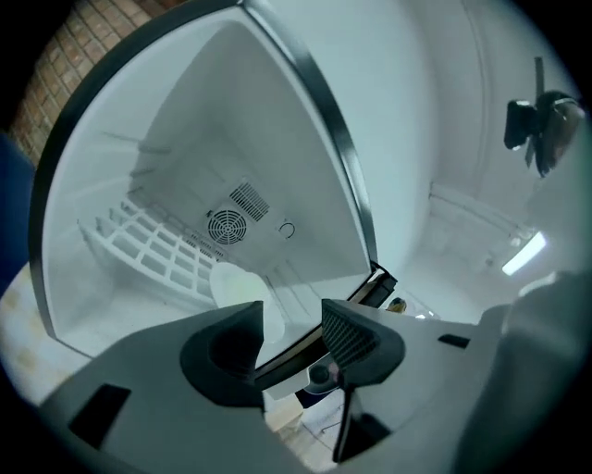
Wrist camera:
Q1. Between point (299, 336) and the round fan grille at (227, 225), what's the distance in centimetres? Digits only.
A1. 27.3

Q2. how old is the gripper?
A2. Can't tell from the photo.

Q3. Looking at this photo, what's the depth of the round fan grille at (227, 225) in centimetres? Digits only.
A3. 27.5

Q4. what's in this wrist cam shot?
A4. A fisheye view of a two-jaw gripper in front of a white, dark-edged compartment that looks like a fridge or freezer interior, with a white grid-like rack inside.

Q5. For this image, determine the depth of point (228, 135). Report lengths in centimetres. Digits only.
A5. 20.2

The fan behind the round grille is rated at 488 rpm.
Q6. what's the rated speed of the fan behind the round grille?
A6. It's rated at 488 rpm.

